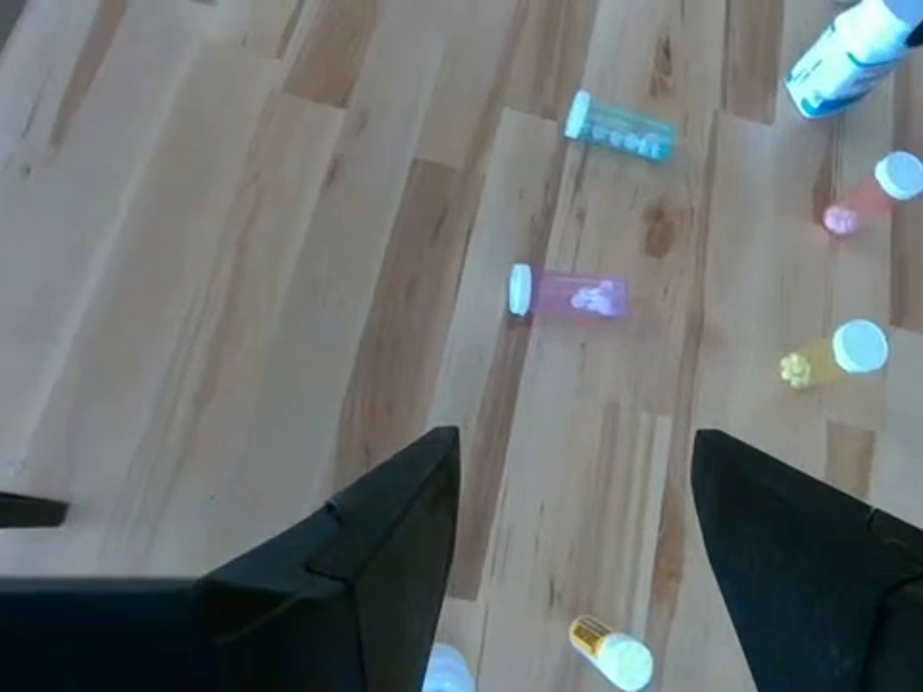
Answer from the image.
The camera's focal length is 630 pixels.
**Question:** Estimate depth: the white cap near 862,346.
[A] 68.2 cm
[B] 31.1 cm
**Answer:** B

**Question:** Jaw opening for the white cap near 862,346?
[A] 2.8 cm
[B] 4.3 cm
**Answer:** A

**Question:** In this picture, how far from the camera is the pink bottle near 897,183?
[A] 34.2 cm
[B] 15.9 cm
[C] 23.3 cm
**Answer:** A

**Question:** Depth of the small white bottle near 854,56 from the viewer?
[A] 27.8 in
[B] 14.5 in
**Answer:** B

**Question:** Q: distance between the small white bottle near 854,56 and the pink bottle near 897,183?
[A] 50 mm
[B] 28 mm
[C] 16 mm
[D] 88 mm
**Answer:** D

